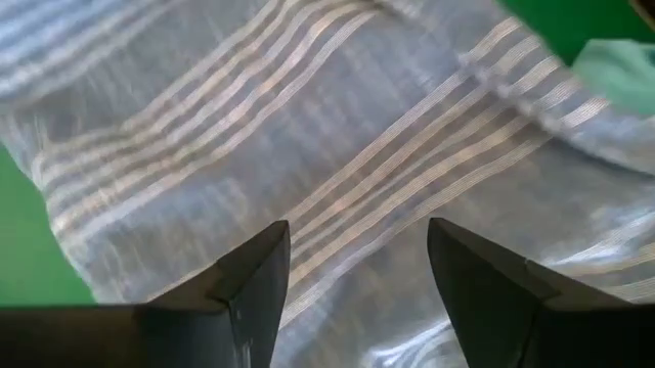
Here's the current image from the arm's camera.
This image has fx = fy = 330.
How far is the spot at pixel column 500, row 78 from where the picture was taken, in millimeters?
231 millimeters.
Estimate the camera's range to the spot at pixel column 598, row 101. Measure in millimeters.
209 millimeters.
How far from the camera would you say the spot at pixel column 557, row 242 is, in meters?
0.203 meters.
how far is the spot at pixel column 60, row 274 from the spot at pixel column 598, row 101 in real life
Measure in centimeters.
41.1 centimeters.
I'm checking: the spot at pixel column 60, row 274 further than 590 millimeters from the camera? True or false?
False.
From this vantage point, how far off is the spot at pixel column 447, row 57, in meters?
0.247 meters.
